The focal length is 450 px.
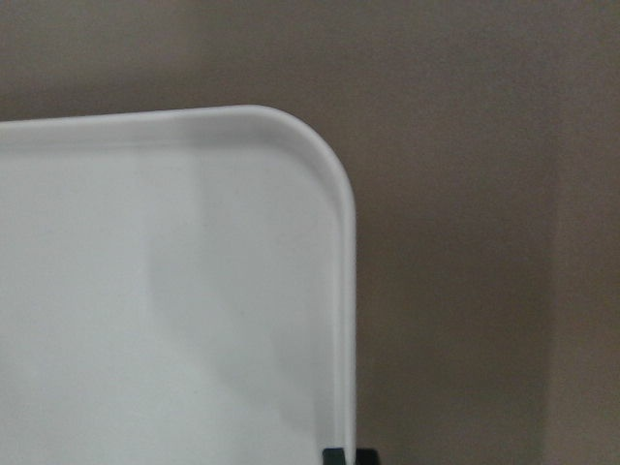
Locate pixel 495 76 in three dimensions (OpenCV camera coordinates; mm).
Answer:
(67, -56, 162)

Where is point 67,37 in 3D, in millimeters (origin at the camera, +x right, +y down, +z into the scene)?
(-116, -92, 212)

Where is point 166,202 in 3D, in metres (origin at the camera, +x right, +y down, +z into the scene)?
(-0.061, -0.012, 0.190)

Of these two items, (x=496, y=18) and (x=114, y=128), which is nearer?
(x=496, y=18)

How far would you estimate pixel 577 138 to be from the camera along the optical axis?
0.157 meters

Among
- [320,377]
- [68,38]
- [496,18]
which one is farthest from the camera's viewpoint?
[68,38]

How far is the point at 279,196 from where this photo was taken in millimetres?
179

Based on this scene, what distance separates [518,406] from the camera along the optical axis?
0.177 metres

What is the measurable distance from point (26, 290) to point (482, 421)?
0.209 meters

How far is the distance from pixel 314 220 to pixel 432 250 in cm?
4.8

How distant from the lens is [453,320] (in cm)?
17.9

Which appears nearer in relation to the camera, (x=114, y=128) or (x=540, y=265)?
(x=540, y=265)

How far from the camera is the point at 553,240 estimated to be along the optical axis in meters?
0.165

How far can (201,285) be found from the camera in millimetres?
188

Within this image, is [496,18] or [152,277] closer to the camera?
[496,18]

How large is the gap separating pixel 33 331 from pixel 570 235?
232 millimetres

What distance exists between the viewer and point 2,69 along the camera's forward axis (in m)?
0.226

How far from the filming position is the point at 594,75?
15.3cm

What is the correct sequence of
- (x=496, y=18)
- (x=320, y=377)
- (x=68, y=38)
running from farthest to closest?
(x=68, y=38)
(x=320, y=377)
(x=496, y=18)

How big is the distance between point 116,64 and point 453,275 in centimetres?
17.6

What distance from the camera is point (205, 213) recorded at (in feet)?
0.609

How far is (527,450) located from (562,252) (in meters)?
0.082

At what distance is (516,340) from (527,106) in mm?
88
